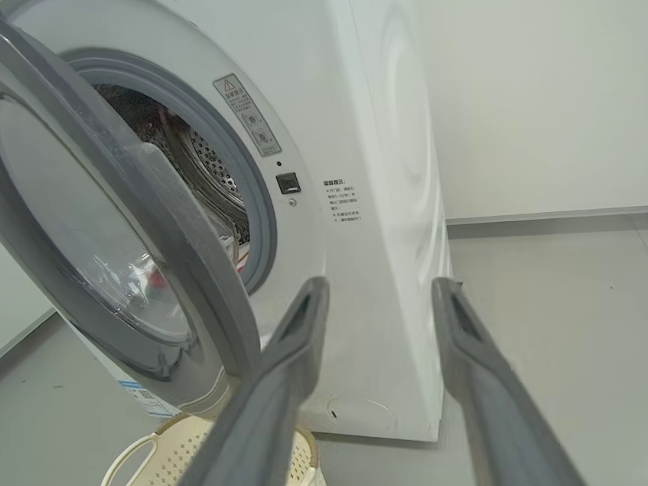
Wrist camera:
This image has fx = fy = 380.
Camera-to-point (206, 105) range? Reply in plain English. Somewhere near 39cm.
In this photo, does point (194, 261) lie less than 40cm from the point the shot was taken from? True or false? true
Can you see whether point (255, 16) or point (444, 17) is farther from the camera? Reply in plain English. Point (444, 17) sits farther back.
